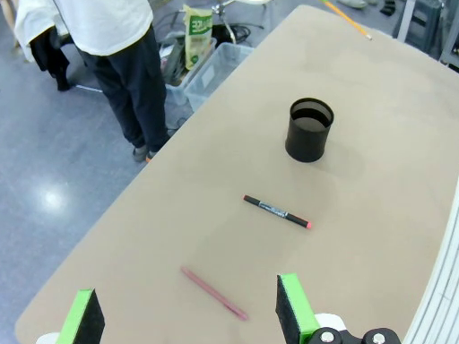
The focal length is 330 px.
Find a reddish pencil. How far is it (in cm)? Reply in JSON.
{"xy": [214, 292], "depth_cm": 52.9}
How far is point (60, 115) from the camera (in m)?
2.17
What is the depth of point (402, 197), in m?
0.54
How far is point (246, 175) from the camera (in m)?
0.62
